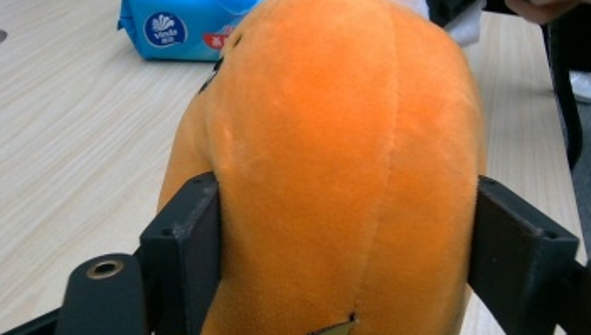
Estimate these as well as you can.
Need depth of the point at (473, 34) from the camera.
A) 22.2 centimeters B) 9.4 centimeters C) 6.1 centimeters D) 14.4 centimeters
D
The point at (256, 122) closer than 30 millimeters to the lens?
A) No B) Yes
A
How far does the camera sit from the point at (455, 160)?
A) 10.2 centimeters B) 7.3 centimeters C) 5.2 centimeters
B
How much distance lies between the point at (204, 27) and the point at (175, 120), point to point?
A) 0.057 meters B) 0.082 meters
B
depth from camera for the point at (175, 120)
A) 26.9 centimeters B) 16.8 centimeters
A
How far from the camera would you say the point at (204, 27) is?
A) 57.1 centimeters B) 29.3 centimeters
B
